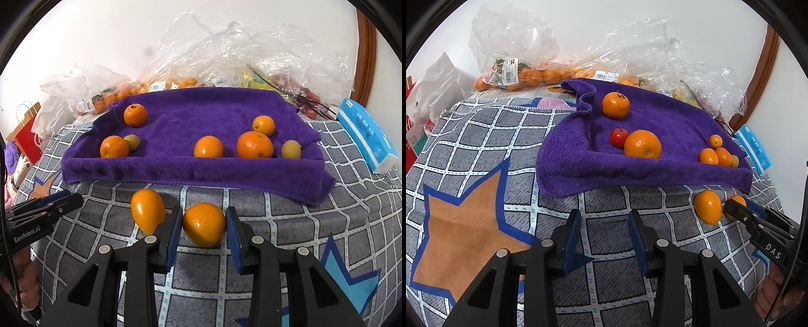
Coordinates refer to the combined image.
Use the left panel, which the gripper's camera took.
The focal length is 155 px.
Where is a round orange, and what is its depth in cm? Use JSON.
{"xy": [204, 224], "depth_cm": 10.2}
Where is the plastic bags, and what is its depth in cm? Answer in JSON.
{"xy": [251, 50], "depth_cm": 25.6}
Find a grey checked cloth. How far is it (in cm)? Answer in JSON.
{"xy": [314, 226], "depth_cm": 10.5}
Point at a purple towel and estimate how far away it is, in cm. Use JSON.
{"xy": [226, 173], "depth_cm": 14.4}
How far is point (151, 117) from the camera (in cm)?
27.1
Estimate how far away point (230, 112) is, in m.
0.264
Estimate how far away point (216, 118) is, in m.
0.251
